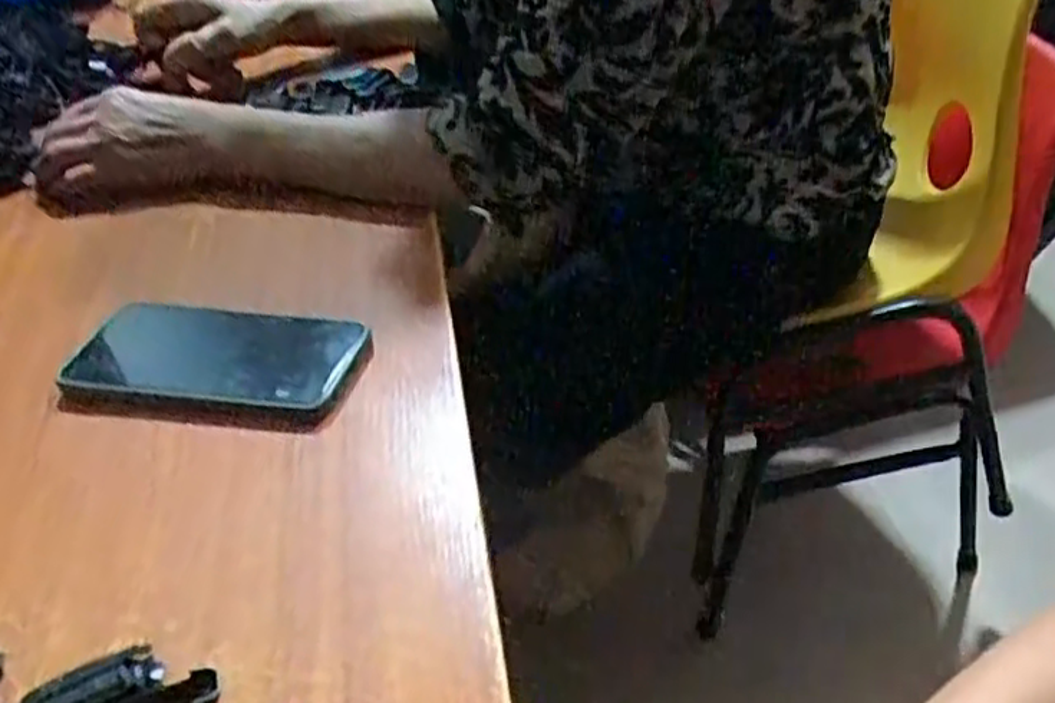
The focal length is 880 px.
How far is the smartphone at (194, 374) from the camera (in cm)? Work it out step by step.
Edges: (75, 352), (357, 378)
Physical span across the view ≈ 16.4 cm
Span in pixels = √((357 - 75)² + (378 - 352)²) = 283 px
Depth = focal length × physical span / span in pixels = 880 × 16.4 / 283 = 51.0 cm
